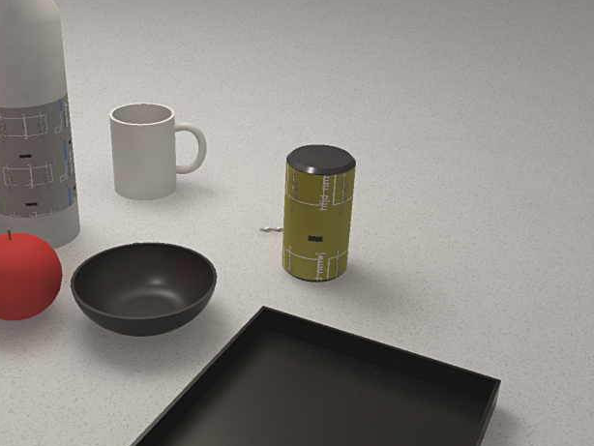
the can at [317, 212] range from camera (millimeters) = 728
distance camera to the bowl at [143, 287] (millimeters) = 734
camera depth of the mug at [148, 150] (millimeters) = 882
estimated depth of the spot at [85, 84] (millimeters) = 1271
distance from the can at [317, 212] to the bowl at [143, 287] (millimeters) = 179
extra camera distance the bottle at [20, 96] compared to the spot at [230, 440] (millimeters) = 151
